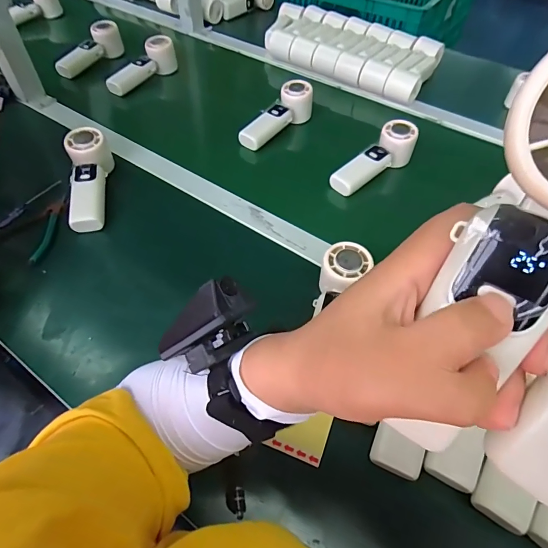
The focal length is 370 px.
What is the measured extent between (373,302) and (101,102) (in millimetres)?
889

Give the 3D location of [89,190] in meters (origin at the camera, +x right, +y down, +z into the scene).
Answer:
(-0.254, -0.115, 0.516)

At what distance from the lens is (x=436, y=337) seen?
0.127 metres

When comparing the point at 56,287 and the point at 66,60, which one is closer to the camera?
the point at 56,287

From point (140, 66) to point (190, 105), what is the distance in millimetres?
302

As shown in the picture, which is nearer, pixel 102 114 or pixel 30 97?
pixel 30 97

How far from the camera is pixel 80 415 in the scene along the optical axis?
0.256 metres

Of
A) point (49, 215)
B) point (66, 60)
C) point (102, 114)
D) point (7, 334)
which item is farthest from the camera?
point (102, 114)

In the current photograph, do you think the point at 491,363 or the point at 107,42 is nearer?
the point at 491,363

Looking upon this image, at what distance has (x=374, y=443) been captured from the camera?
337 millimetres

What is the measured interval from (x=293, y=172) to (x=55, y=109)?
1.496 feet

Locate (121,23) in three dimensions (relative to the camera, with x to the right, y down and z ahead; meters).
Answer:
(-0.422, -0.690, 1.032)

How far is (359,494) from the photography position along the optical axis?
44.2 cm

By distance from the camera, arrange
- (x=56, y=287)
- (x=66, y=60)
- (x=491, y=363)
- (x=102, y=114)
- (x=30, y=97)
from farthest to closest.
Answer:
(x=102, y=114), (x=66, y=60), (x=30, y=97), (x=56, y=287), (x=491, y=363)

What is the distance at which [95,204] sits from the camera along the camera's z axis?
0.514 metres

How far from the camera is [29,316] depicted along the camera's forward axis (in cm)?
42.1

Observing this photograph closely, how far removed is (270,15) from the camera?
1019mm

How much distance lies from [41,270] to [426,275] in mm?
465

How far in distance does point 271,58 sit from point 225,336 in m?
0.815

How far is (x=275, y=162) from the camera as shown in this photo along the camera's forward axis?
2.370 feet

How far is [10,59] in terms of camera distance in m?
0.615

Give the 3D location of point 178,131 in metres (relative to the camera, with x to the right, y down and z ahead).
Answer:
(-0.264, -0.394, 1.033)

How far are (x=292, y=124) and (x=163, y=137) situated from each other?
47.5cm
